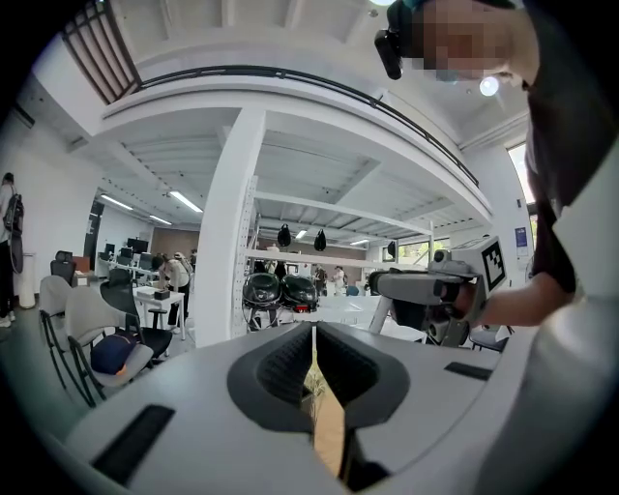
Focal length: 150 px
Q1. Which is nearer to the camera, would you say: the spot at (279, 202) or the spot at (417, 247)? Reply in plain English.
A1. The spot at (279, 202) is nearer.

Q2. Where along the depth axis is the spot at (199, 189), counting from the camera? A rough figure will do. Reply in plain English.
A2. The depth is 2.7 m.

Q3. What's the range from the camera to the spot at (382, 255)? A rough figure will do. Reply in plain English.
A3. Maybe 5.1 m.

